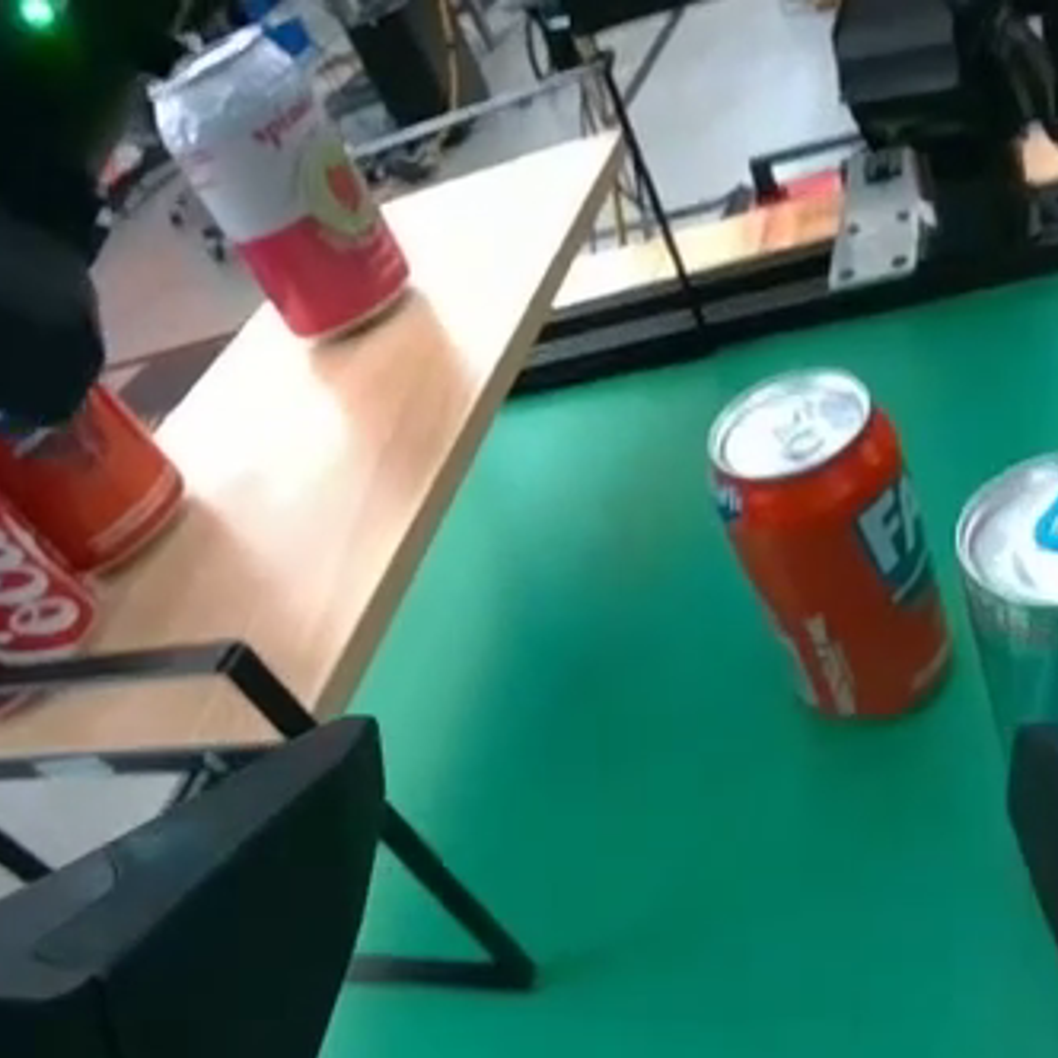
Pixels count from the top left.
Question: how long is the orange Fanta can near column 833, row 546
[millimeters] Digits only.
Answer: 130

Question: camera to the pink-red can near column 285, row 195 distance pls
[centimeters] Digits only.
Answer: 43.1

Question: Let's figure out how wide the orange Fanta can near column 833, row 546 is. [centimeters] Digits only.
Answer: 6.0

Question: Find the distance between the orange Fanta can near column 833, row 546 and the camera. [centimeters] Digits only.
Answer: 33.5

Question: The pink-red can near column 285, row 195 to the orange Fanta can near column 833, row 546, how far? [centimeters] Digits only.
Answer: 27.4

